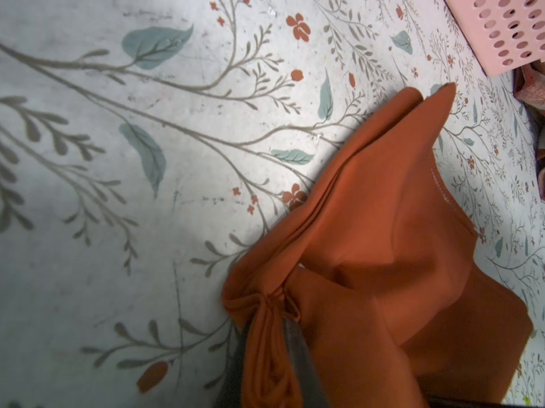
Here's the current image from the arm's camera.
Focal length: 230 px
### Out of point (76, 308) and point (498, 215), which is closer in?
point (76, 308)

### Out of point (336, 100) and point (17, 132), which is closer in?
point (17, 132)

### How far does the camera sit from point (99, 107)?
3.1in

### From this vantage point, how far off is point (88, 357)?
2.8in

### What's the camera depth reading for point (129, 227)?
3.2in

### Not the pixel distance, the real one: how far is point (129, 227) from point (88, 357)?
1.6in

